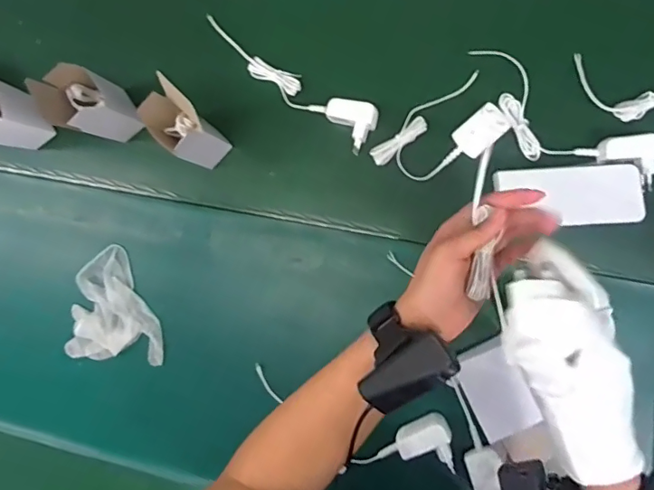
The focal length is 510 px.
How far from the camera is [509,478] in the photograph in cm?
34.7

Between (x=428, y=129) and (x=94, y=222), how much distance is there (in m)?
0.461

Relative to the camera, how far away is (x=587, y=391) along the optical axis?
12.97 inches

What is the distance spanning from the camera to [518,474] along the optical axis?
1.123 ft

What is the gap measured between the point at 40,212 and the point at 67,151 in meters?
0.096

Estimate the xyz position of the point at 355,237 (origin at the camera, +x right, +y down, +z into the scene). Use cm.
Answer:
(3.5, -1.1, 63.7)

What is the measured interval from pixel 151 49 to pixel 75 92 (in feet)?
1.354

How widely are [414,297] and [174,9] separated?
84.9 centimetres

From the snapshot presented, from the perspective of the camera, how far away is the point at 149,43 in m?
0.977

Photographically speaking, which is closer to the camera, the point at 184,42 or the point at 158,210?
the point at 158,210

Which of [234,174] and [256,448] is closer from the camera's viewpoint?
[256,448]

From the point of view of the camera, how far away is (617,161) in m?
0.544

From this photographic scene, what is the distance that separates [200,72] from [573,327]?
0.938 meters

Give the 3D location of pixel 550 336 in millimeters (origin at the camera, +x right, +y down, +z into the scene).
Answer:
(143, 58, 328)

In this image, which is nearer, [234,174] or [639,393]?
[639,393]

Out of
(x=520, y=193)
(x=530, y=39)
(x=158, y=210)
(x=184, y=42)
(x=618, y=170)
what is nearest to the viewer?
(x=520, y=193)

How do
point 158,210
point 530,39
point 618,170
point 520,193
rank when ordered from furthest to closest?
point 158,210 > point 530,39 > point 618,170 > point 520,193

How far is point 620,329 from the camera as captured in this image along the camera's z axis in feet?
1.978

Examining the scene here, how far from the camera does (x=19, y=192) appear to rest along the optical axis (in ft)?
2.475

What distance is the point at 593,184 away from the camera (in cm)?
54.8

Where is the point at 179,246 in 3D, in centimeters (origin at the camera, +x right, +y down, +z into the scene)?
(-20.0, 0.0, 70.1)

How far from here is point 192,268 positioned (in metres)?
0.716

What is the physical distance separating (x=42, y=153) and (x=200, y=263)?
288mm
